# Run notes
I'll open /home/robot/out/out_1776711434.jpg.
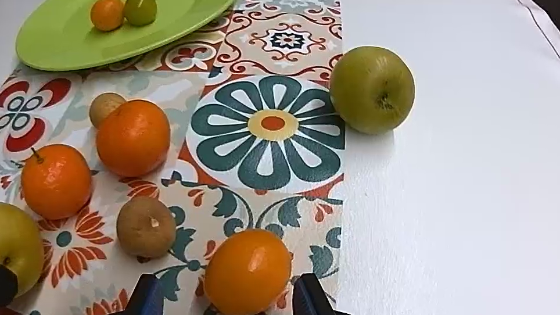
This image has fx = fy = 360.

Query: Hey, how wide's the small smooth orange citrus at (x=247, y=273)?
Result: ~0.038 m
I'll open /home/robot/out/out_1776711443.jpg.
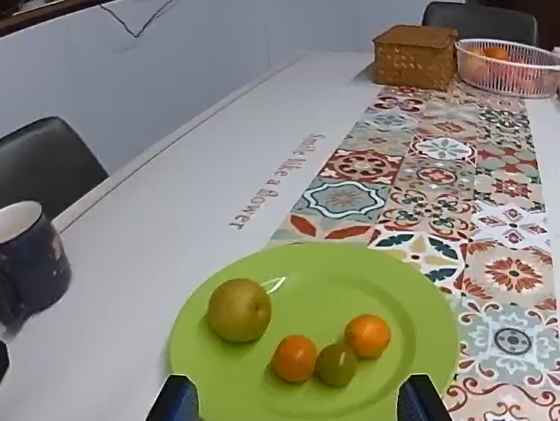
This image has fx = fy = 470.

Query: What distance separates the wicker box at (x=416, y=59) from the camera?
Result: ~0.867 m
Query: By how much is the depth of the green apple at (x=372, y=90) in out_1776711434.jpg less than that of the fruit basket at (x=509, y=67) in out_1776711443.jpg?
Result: 0.649 m
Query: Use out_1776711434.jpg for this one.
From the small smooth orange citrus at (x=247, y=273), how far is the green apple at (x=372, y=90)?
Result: ~0.111 m
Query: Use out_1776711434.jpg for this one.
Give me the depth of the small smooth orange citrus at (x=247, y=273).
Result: ~0.132 m
